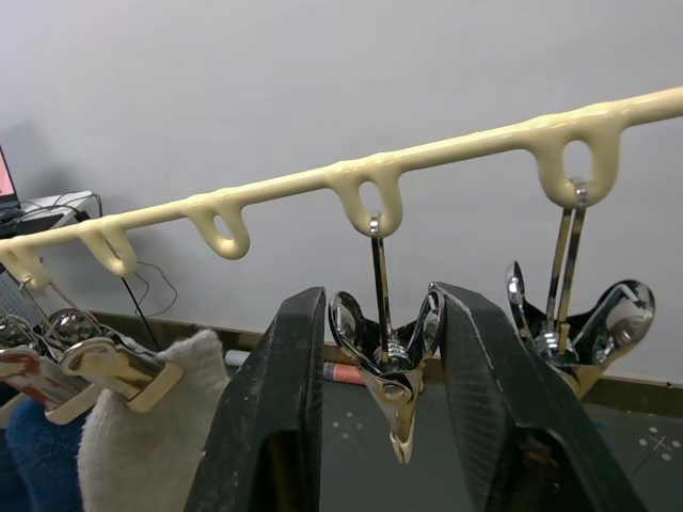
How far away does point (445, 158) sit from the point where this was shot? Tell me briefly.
Point (445, 158) is at a depth of 107 mm.

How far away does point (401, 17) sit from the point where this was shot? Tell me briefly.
Point (401, 17) is at a depth of 686 mm.

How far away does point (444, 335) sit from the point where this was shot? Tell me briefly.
Point (444, 335) is at a depth of 95 mm.

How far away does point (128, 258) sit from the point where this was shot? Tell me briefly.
Point (128, 258) is at a depth of 137 mm.

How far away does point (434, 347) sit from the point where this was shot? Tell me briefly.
Point (434, 347) is at a depth of 99 mm.

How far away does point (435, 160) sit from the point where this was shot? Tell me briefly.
Point (435, 160) is at a depth of 106 mm.

